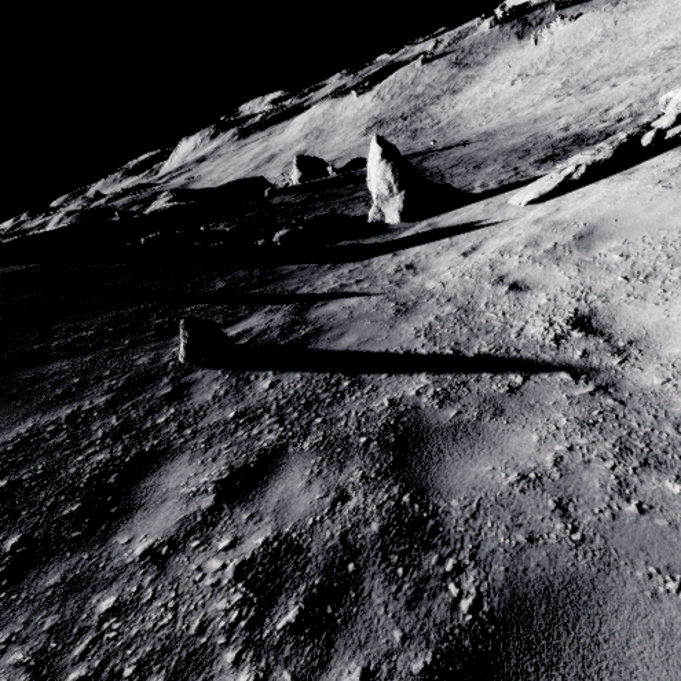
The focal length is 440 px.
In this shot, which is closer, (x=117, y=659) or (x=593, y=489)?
(x=117, y=659)

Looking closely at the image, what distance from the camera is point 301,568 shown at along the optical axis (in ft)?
7.56

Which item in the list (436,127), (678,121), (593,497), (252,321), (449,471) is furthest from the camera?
(436,127)

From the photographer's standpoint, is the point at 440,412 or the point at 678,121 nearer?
the point at 440,412

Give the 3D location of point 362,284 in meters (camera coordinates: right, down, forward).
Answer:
(0.36, -0.97, 7.70)

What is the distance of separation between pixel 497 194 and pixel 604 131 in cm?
1623

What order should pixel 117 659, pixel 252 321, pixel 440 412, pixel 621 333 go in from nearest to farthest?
pixel 117 659 → pixel 440 412 → pixel 621 333 → pixel 252 321

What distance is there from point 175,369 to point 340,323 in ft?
7.11

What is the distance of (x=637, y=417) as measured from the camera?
117 inches

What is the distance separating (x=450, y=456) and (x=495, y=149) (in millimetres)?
31027

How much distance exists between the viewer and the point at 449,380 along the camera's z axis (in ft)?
12.8

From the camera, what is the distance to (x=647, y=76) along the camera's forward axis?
34.4 m

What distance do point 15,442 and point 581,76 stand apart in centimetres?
6644

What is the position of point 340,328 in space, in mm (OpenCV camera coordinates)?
(-13, -151, 5667)

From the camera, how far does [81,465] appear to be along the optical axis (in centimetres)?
357

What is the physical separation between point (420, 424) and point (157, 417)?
2.56 m

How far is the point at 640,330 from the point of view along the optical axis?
3.84 meters

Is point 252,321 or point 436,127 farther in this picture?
point 436,127

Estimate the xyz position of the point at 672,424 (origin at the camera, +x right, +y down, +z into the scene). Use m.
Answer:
(2.07, 0.53, 2.84)

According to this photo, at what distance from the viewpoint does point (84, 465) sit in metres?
3.57

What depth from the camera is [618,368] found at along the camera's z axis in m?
3.54

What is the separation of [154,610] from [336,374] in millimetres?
2620

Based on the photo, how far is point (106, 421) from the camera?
4.27 metres
